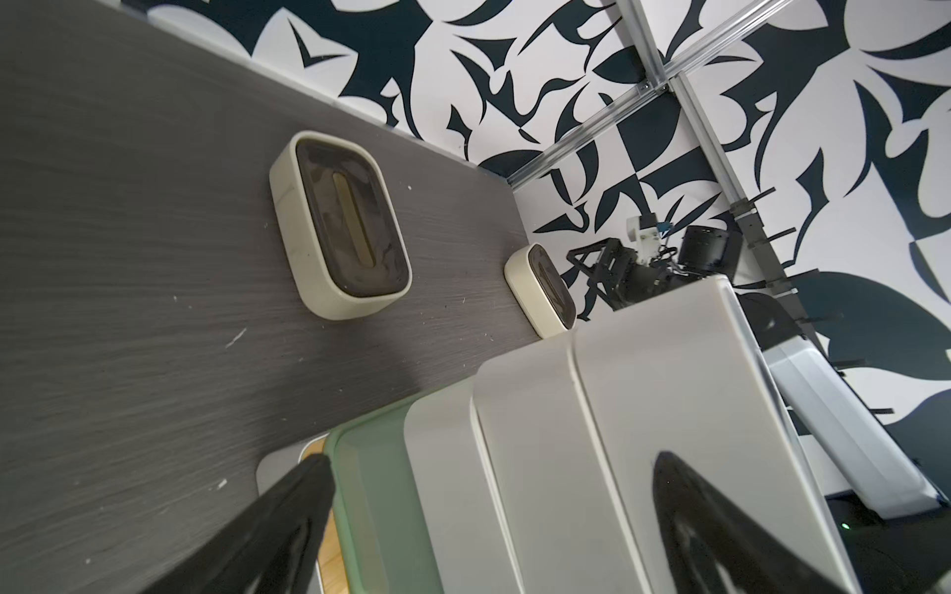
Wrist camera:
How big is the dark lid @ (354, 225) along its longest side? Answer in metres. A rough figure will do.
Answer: 0.18 metres.
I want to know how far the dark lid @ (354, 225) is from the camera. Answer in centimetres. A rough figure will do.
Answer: 39 centimetres.
